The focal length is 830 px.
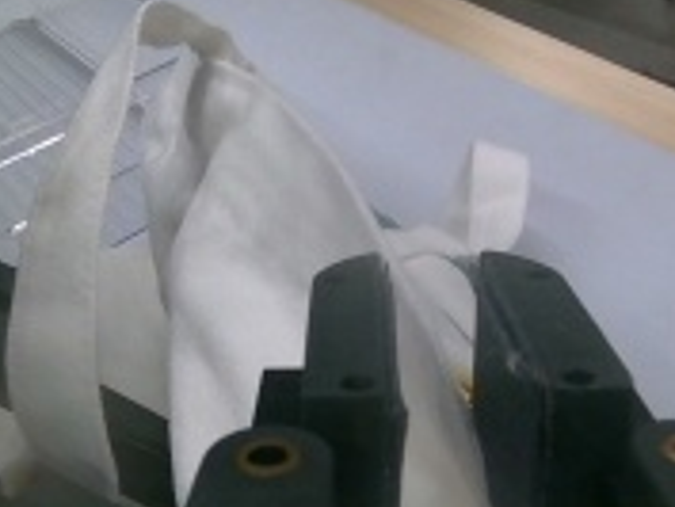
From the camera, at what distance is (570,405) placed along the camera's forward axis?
7.1cm

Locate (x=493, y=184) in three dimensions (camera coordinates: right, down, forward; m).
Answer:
(0.062, -0.027, 0.328)

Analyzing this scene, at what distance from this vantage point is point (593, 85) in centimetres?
48.0

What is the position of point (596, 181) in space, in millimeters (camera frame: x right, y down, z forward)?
(124, -34, 393)

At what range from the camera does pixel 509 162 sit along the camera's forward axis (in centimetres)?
33.4

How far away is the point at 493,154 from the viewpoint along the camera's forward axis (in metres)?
0.335

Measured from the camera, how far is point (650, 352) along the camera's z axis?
31.6 cm

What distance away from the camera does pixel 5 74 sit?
51.9 cm

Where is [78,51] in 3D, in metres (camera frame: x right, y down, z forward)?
(-0.163, -0.127, 0.529)

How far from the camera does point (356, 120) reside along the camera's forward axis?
0.448 metres

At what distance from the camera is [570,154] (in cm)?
41.0

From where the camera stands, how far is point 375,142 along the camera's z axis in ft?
1.415
